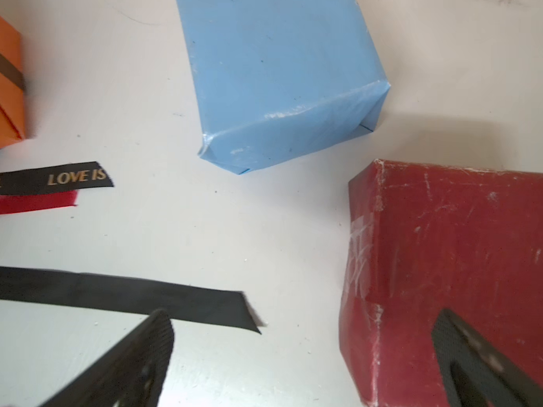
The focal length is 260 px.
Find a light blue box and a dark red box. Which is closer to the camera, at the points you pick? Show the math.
Light blue box: at (291, 84), depth: about 18.3 cm
Dark red box: at (479, 243), depth: about 15.8 cm
Comparison: 15.8 < 18.3
Closer: dark red box
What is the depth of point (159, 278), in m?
0.227
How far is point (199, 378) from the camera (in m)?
0.208
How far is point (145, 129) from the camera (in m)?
0.262
